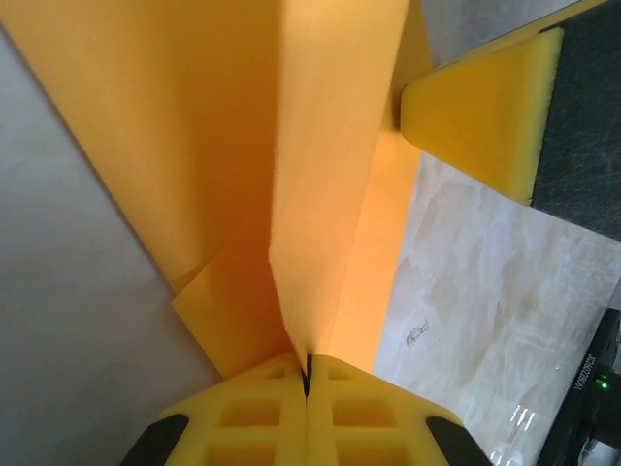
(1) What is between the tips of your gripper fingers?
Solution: The edge of some folded orange paper
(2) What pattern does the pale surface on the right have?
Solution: It has a mottled, marble-like pattern in white and beige.
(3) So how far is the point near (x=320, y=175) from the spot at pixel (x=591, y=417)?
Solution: That's roughly 372 mm.
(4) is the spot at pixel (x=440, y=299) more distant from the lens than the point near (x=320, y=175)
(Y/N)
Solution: Y.
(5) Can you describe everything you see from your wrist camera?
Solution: A folded sheet of orange-yellow paper fills much of the view, with its edge at the tips of my yellow gripper fingers. To the upper right is a yellow object with a dark grey part, above a pale, marbled surface. At the lower right edge is a black device with white lettering and small green lights.
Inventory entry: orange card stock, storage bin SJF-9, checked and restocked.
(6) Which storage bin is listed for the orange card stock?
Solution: The orange card stock is listed in storage bin SJF-9.
